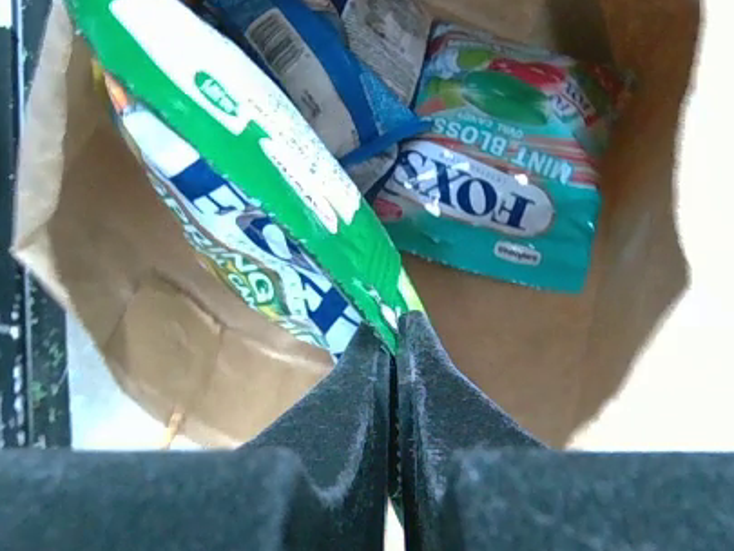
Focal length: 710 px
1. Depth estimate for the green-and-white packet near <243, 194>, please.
12 centimeters
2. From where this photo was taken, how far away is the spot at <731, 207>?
45 centimeters
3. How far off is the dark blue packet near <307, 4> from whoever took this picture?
37 centimeters
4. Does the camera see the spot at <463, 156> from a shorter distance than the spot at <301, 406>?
no
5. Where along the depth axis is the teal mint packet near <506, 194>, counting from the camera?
38 centimeters
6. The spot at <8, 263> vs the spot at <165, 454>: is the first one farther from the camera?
yes
